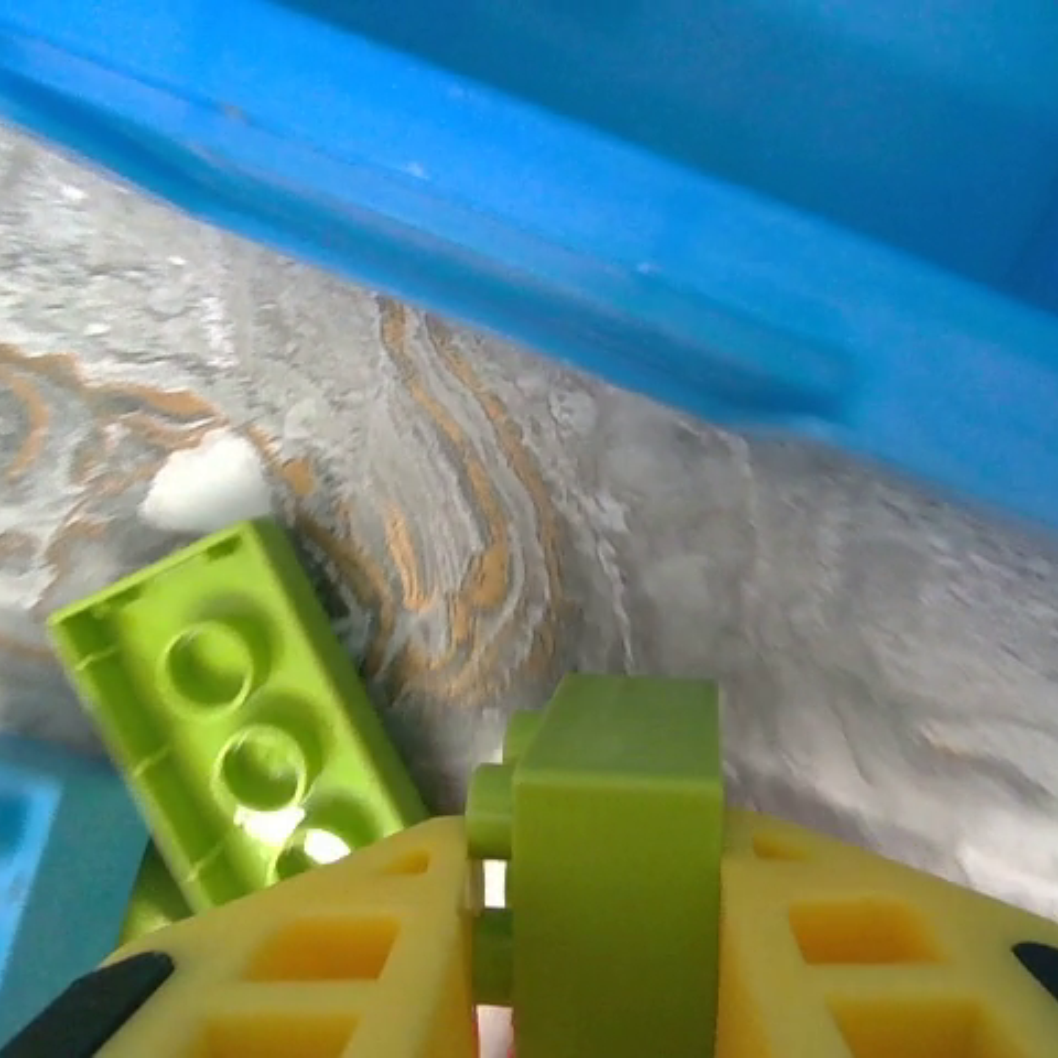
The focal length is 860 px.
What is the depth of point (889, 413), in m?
0.068
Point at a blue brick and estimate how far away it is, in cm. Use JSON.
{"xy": [7, 838], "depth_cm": 10.3}
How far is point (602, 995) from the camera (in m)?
0.077
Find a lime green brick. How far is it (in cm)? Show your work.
Pixel: (221, 693)
Edges: (126, 773), (348, 660)
Span in the image = √((348 - 126)² + (773 - 660)²) = 249 px
Actual span ≈ 3.3 cm
Depth = focal length · actual span / span in the image = 860 · 3.3 / 249 = 11.4 cm
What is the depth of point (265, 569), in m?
0.114
